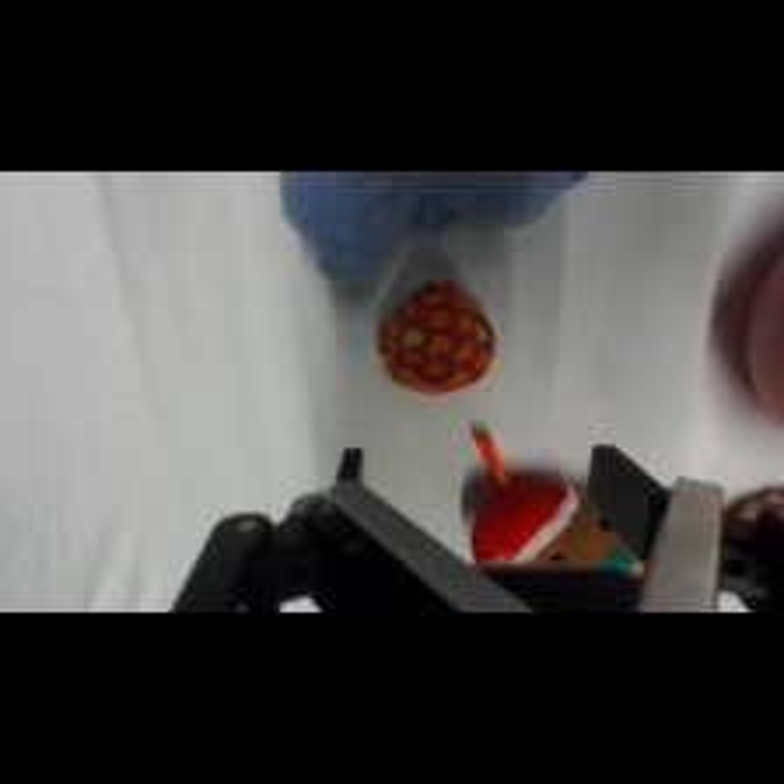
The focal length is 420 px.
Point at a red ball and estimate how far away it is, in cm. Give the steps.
Position in the image: (435, 337)
Endpoints: (397, 383), (473, 306)
Span in pixels = √((473 − 397)² + (383 − 306)²) = 108 px
True span ≈ 6.0 cm
Distance from the camera = focal length × true span / span in pixels = 420 × 6.0 / 108 = 23.3 cm
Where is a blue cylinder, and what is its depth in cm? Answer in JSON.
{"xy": [428, 218], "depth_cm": 22.0}
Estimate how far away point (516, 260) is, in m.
0.26
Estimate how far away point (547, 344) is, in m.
0.28
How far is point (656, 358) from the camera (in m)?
0.28
